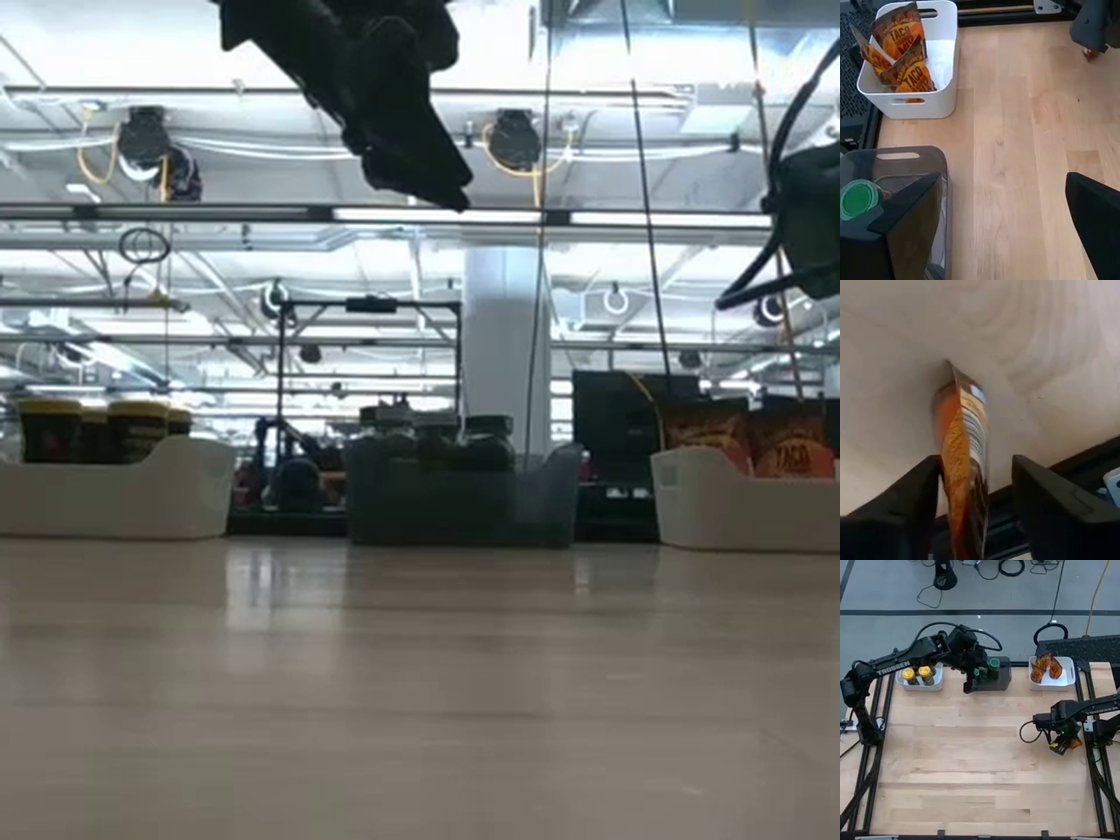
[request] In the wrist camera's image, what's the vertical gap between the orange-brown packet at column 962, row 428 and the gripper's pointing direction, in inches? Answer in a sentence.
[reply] In the eye-in-hand camera, the up/down gap between the gripper's aim and the orange-brown packet at column 962, row 428 is 0.8 in up.
